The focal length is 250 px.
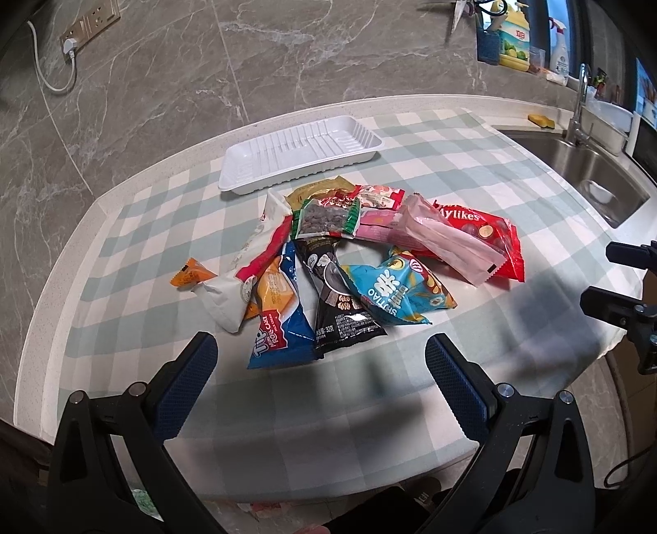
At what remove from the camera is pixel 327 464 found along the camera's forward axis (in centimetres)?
14.2

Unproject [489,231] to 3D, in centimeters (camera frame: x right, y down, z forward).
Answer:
(15.8, -3.1, 19.9)

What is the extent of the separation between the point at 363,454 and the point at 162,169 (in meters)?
0.634

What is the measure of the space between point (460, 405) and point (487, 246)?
162 mm

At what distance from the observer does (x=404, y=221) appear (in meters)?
0.197

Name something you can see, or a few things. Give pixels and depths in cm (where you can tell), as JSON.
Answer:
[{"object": "small orange packet", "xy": [189, 275], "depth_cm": 26.4}, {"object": "empty white tray", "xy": [300, 152], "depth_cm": 45.6}, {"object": "blue cake packet", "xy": [279, 316], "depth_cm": 19.8}, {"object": "tap", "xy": [579, 103]}, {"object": "black packet", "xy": [341, 300], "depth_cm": 18.9}, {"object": "blue panda bag", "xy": [394, 292], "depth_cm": 16.8}]

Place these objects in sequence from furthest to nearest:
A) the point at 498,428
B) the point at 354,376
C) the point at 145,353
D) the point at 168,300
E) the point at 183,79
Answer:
1. the point at 183,79
2. the point at 168,300
3. the point at 145,353
4. the point at 354,376
5. the point at 498,428

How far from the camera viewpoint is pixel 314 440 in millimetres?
157

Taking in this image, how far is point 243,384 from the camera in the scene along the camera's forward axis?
19.5 centimetres

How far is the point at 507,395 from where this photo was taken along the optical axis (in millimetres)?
57

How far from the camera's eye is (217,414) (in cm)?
17.8

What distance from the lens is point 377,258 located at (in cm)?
26.1

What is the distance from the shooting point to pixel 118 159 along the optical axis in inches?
16.77

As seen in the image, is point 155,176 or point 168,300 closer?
point 168,300

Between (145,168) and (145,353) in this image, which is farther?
(145,168)

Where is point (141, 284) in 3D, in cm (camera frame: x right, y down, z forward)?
(-25.9, 2.9, 30.0)

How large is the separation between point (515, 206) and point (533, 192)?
74 millimetres

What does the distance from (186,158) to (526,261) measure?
2.108 ft
